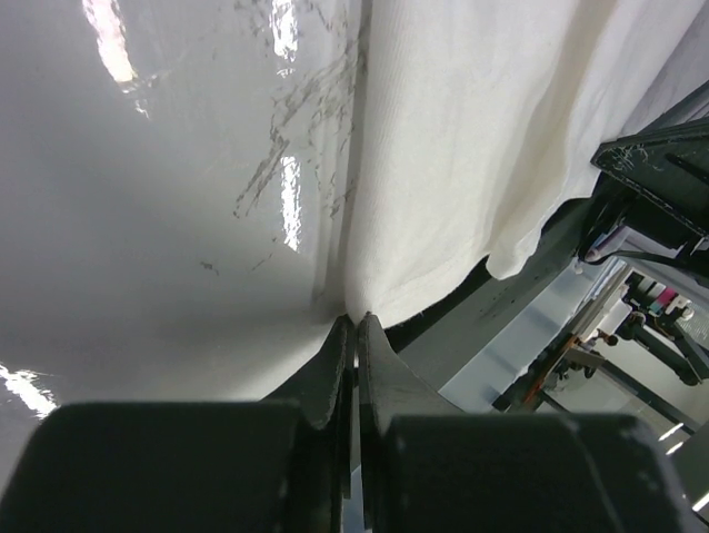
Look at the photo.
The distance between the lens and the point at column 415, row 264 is 15.7 centimetres.
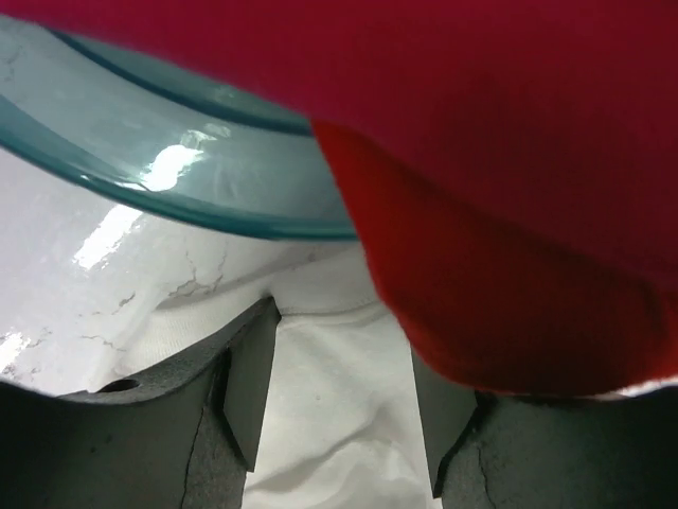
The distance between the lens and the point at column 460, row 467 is 8.3 centimetres.
